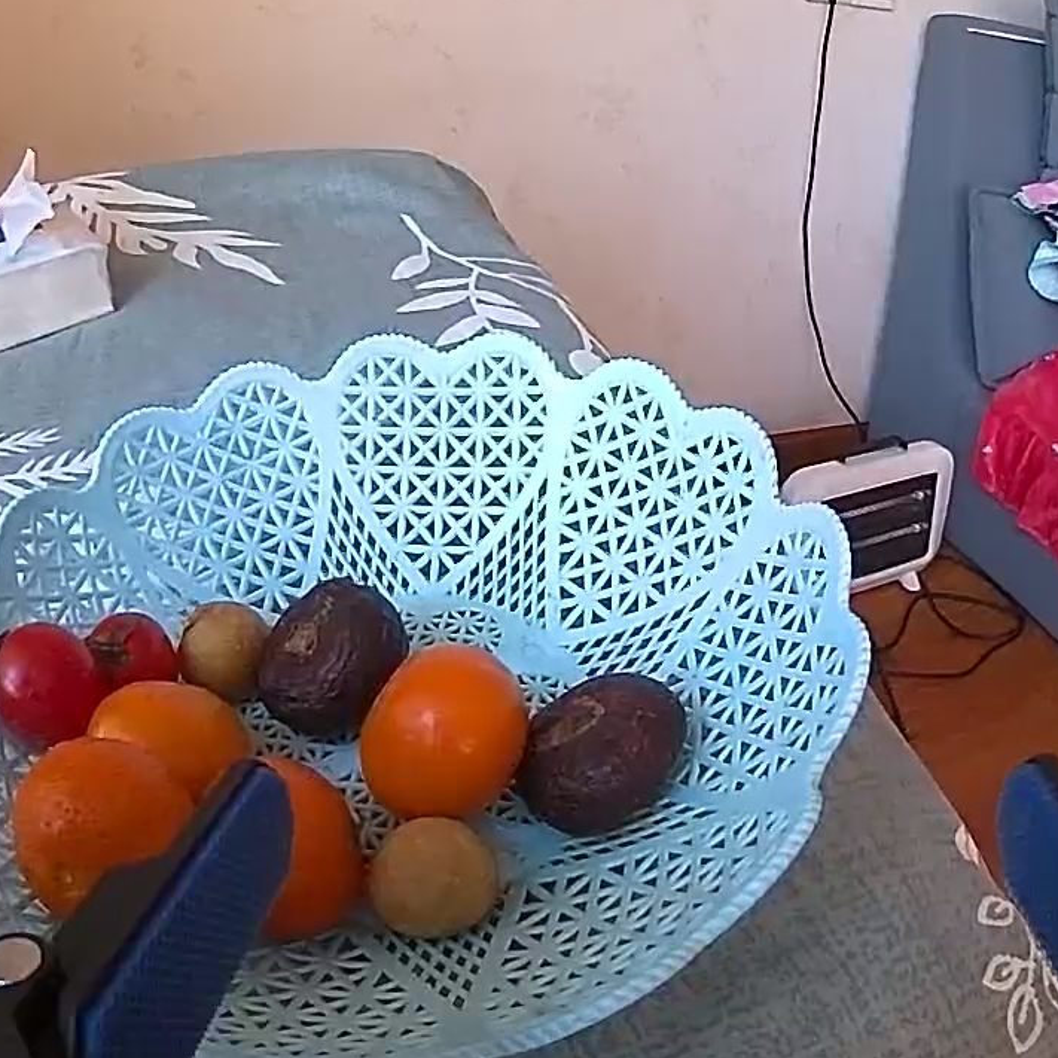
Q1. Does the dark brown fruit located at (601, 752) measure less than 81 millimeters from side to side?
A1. yep

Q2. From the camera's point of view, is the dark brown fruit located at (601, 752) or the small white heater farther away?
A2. the small white heater

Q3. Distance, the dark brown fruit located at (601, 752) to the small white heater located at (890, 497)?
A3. ~1216 millimeters

